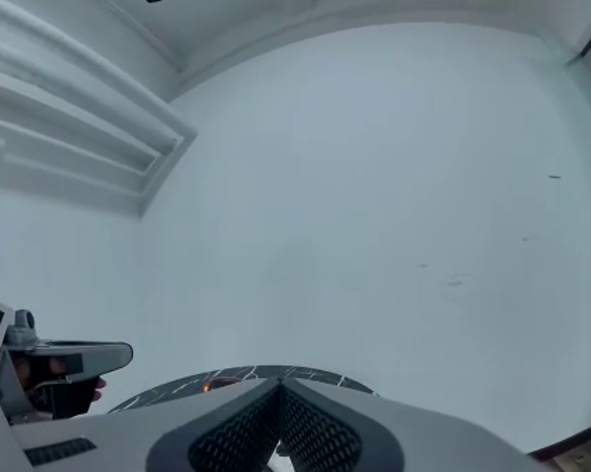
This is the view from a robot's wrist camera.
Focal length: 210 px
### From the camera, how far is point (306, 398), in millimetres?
The camera is 76 millimetres from point (306, 398).

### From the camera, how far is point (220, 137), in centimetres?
Its depth is about 109.1 centimetres.

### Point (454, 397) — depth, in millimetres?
I'd estimate 552 millimetres.

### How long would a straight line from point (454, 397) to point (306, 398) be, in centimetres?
Approximately 93.2 centimetres.

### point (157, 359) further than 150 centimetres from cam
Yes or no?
no

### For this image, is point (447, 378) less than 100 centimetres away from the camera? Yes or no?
yes

